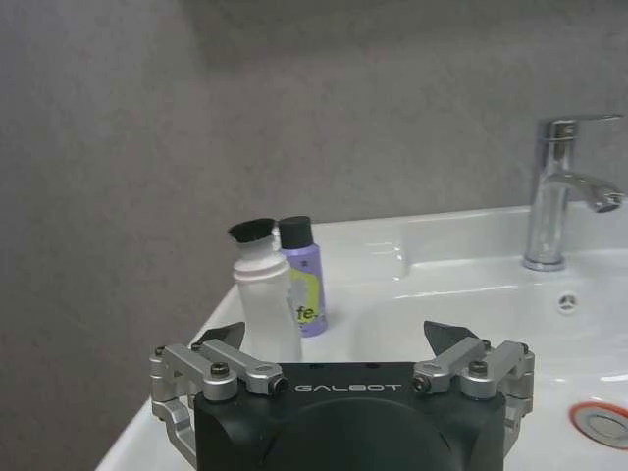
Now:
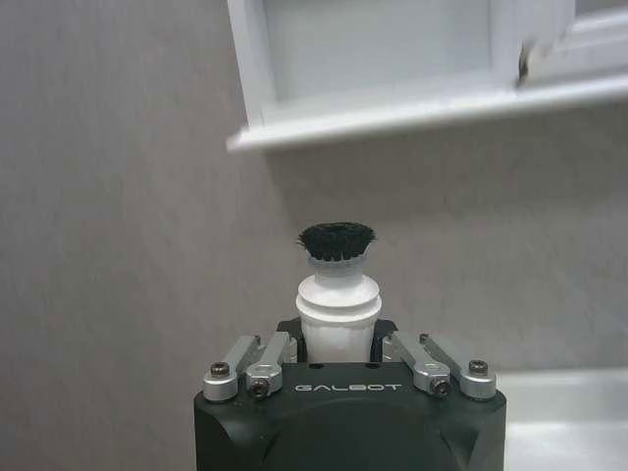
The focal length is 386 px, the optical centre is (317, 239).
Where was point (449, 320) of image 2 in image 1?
[359, 163]
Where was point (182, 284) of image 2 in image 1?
[94, 136]
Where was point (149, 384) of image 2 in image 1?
[64, 253]
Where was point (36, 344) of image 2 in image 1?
out of view
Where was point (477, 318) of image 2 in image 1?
[385, 160]
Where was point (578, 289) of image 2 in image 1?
[477, 126]
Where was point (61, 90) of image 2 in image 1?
out of view
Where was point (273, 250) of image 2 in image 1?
[185, 94]
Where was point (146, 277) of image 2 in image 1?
[57, 129]
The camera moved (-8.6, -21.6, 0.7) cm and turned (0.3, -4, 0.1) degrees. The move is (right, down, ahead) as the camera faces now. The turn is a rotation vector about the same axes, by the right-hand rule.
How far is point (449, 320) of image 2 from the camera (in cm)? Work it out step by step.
Same point in image 1: (359, 163)
Lens distortion: small
Without the rotation = (359, 163) rotated by (-0.3, 4, -0.1) degrees = (386, 164)
Parallax in y = 164 - 320 = -156 px
Pixels from centre = 164 - 239 = -75 px
Depth = (focal length × move down - pixels from centre × move ahead) / parallax = (386 × (-21.6) - (-75) × 0.7) / (-156) = (-8337.6 - (-52.5)) / (-156) = -8285.1 / (-156) = 53.1 cm
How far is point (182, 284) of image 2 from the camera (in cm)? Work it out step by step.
Same point in image 1: (94, 136)
Lens distortion: small
Without the rotation = (94, 136) rotated by (-0.3, 4, -0.1) degrees = (129, 142)
Parallax in y = 142 - 284 = -142 px
Pixels from centre = 142 - 239 = -97 px
Depth = (focal length × move down - pixels from centre × move ahead) / parallax = (386 × (-21.6) - (-97) × 0.7) / (-142) = (-8337.6 - (-67.9)) / (-142) = -8269.7 / (-142) = 58.2 cm
